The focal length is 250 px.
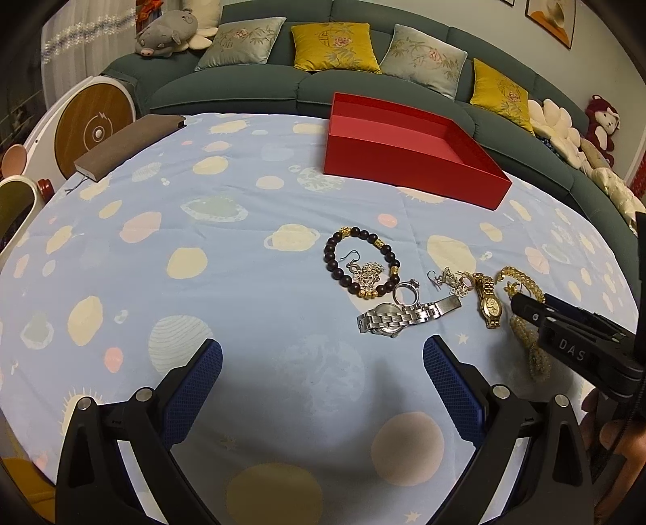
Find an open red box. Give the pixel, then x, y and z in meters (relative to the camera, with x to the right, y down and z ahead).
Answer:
(408, 162), at (0.091, -0.119, 0.243)

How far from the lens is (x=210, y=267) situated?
17.5 centimetres

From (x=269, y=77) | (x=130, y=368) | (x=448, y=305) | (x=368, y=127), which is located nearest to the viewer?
(x=130, y=368)

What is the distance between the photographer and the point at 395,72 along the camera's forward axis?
0.917m

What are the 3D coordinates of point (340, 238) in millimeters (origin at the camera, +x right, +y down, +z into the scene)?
(14, -27, 206)

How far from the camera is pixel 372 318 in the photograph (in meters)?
0.162

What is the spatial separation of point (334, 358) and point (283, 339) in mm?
33

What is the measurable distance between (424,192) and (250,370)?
0.262m

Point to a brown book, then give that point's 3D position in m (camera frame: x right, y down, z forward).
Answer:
(125, 145), at (-0.333, -0.211, 0.279)

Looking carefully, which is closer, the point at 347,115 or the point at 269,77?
the point at 347,115

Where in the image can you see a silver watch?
[404, 315]

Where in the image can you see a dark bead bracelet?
[361, 263]

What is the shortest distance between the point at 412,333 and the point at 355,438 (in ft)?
0.262

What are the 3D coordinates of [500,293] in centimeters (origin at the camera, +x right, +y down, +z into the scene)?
(16.5, 2.0, 19.1)

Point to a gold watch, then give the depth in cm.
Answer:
[491, 301], 17.6 cm

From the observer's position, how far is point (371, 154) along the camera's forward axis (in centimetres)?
24.1

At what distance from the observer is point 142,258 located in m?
0.172

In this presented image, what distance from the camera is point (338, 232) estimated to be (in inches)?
8.22

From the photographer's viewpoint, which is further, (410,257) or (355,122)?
(355,122)

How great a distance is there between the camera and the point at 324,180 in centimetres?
26.0

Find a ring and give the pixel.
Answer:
(406, 293)

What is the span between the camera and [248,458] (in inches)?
4.02

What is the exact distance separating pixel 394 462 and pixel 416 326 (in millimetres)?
93
